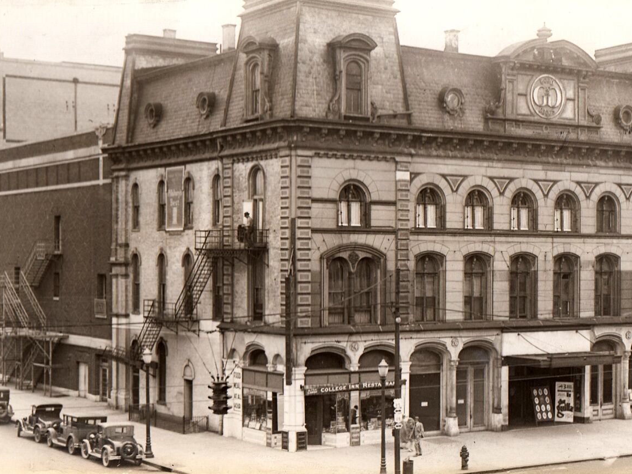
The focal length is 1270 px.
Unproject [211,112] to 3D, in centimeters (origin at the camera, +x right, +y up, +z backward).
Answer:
(-352, 416, -4280)

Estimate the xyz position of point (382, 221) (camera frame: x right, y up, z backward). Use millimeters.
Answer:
(2165, 501, -41389)

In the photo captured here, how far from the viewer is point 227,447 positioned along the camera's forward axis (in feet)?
130

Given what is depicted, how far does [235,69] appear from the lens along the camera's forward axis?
1643 inches

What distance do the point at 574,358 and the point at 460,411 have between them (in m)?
4.41

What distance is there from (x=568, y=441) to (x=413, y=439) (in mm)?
5710

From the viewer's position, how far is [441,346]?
42.5m

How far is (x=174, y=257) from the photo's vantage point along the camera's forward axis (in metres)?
43.7

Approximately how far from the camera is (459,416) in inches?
1699

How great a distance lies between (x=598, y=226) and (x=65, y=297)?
19.8m

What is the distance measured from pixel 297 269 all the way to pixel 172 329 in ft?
20.2

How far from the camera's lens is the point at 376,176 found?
4118 cm

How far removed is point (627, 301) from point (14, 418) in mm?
22067

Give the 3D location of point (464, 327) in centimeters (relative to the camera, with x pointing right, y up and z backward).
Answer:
(503, -305, -4289)

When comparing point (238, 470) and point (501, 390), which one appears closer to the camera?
point (238, 470)

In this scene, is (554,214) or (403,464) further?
(554,214)

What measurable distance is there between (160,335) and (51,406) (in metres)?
5.07

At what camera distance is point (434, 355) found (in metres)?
42.8

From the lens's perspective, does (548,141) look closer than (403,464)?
No

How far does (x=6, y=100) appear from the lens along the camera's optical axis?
47624 mm

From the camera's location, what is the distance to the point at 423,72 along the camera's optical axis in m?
42.3
